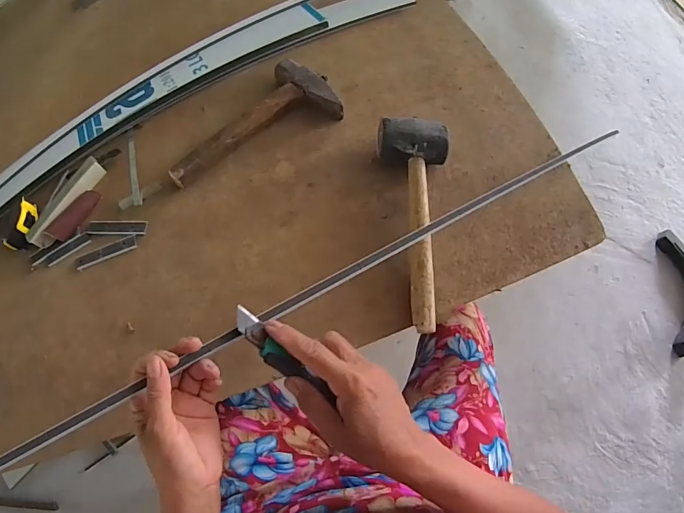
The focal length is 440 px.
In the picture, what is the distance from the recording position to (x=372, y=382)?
0.323m

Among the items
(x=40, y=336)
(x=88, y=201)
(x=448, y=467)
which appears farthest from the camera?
(x=88, y=201)

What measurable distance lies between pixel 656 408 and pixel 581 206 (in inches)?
30.31

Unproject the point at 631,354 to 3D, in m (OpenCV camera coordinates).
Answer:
(0.773, 0.240, 0.960)

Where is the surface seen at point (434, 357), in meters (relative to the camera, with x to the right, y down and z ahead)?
(0.125, 0.135, 0.573)

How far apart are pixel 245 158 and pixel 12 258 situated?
1.237ft

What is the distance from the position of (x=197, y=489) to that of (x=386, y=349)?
29.01 inches

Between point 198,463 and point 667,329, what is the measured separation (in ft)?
4.072

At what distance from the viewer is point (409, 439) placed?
1.034 feet

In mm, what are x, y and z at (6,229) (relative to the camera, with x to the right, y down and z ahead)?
(-479, -51, 496)

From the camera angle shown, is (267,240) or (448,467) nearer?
(448,467)

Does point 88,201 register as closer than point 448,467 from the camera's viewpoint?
No

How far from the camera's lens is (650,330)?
0.978 metres

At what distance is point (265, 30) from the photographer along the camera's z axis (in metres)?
0.596

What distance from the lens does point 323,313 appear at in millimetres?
496

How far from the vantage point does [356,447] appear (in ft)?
1.004

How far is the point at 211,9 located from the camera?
25.89 inches

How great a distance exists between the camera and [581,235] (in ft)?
1.735

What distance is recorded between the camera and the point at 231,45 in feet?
1.939

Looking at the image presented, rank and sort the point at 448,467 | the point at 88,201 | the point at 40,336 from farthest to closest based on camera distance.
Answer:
the point at 88,201, the point at 40,336, the point at 448,467

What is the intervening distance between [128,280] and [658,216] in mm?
1377

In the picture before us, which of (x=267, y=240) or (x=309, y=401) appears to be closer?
(x=309, y=401)

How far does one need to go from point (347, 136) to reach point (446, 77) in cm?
18.7
